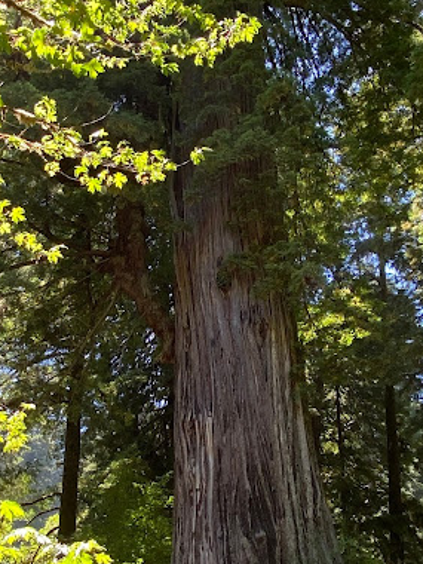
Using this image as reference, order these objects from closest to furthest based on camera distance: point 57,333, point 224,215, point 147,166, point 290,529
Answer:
point 147,166, point 290,529, point 224,215, point 57,333

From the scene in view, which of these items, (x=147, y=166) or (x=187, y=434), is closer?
(x=147, y=166)

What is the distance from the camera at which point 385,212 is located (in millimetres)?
10538

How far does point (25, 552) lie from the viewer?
3883mm

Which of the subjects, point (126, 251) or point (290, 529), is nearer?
point (290, 529)

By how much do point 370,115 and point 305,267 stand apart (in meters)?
4.01

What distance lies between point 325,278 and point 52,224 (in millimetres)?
5221

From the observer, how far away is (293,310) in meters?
10.0

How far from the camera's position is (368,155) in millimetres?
10772

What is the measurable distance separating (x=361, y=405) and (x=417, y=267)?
11.0ft

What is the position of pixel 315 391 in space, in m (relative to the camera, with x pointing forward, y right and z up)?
(9.71, 1.40, -1.47)

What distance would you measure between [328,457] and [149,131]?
26.5 ft

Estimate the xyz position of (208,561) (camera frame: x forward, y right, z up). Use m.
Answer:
(8.41, -0.03, -3.34)

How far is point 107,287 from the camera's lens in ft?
41.9

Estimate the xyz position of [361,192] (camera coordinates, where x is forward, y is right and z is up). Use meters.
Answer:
(10.94, 2.21, 1.31)

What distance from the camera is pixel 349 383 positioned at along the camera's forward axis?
15.3 meters

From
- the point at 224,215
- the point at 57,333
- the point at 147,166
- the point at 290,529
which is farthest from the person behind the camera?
the point at 57,333

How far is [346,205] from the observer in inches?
446

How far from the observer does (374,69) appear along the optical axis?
11.5 meters

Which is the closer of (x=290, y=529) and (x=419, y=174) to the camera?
(x=290, y=529)

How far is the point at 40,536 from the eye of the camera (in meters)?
3.63

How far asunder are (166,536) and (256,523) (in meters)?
5.44

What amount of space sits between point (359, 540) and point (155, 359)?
17.2 ft
